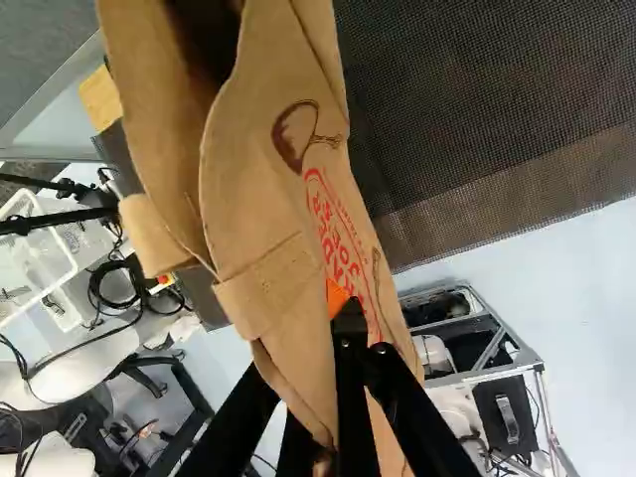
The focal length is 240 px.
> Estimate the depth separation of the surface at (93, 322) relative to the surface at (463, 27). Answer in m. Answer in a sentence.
With the surface at (463, 27) set to zero depth, the surface at (93, 322) sits at 0.416m.
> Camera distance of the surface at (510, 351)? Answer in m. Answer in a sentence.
The surface at (510, 351) has a depth from the camera of 0.693m.
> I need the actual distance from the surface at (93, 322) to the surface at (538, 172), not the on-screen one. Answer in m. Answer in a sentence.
Measured point to point, the surface at (93, 322) and the surface at (538, 172) are 1.249m apart.
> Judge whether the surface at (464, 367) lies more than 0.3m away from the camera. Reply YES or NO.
YES.
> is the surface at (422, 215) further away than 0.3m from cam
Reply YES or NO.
YES.
